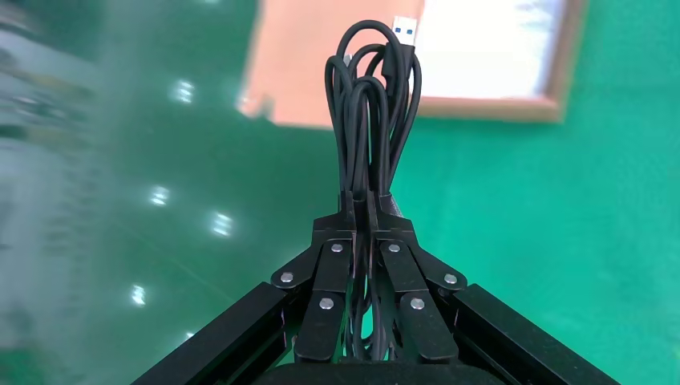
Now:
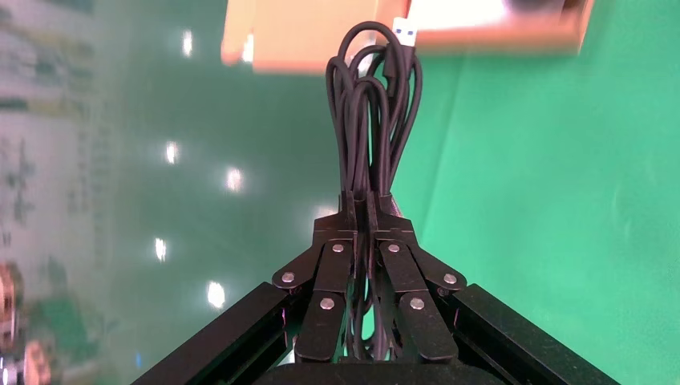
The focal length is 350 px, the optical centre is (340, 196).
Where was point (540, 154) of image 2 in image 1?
[532, 209]
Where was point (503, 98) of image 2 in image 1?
[497, 159]
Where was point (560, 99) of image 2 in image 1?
[546, 161]
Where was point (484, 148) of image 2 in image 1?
[481, 203]
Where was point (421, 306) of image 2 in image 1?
on the gripper
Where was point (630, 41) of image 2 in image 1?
[601, 116]
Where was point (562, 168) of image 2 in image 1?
[552, 223]
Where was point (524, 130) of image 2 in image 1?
[516, 188]
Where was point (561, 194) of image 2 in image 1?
[553, 246]
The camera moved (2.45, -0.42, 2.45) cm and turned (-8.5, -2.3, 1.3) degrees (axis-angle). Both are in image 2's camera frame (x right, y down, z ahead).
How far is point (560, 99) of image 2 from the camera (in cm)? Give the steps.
Same point in image 1: (546, 161)
Lens distortion: small
With the camera's turn undone = (546, 161) rotated by (8.5, 2.3, -1.3) degrees = (570, 101)
Disparity in x = 570 − 560 = 10 px
Pixels from centre = 570 − 340 = 230 px
Depth = (focal length × move right − pixels from centre × move ahead) / disparity = (350 × 2.45 − 230 × 2.45) / 10 = (857.5 − 563.5) / 10 = 294 / 10 = 29.4 cm
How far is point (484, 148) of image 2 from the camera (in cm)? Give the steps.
Same point in image 1: (481, 203)
Lens distortion: small
With the camera's turn undone = (481, 203) rotated by (8.5, 2.3, -1.3) degrees = (498, 147)
Disparity in x = 498 − 484 = 14 px
Pixels from centre = 498 − 340 = 158 px
Depth = (focal length × move right − pixels from centre × move ahead) / disparity = (350 × 2.45 − 158 × 2.45) / 14 = (857.5 − 387.1) / 14 = 470.4 / 14 = 33.6 cm
